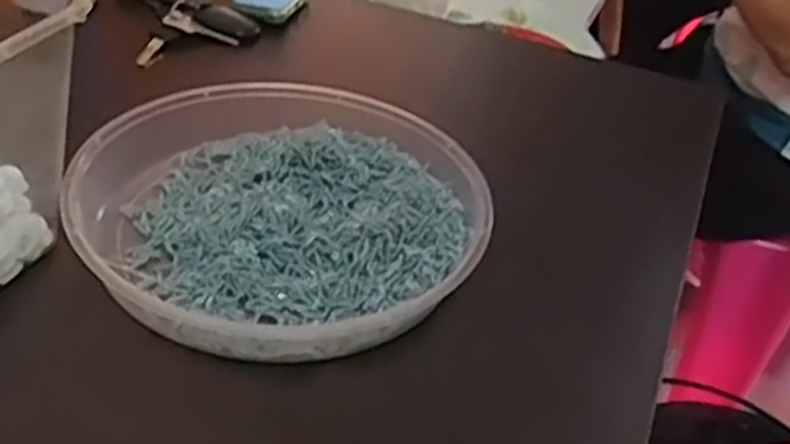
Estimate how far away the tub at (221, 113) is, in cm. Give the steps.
Endpoints: (60, 219), (493, 219)
True size ~ 25.1 cm
Size in the image = 493 - 60 = 433 px
Focal length ~ 900 px
Depth = focal length * true size / size in the image = 900 * 25.1 / 433 = 52.2 cm
